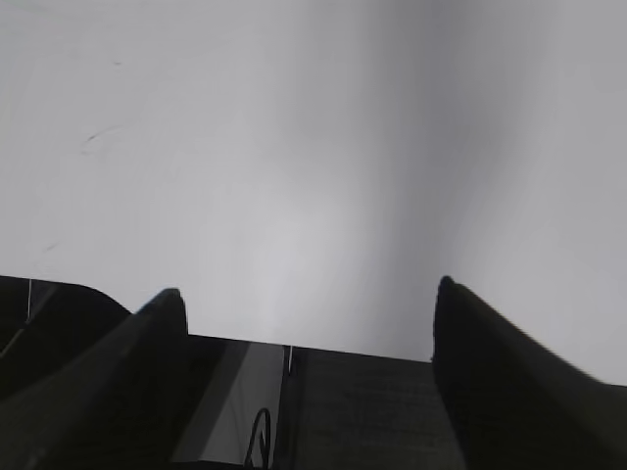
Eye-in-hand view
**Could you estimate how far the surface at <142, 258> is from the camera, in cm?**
30.0 cm or so.

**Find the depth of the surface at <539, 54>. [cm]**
Approximately 28.0 cm.

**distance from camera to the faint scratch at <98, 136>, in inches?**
The depth is 11.4 in.

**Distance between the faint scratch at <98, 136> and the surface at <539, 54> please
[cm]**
Best guess: 26.4 cm.

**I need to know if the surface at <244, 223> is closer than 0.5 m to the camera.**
Yes

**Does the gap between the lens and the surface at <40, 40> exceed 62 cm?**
No

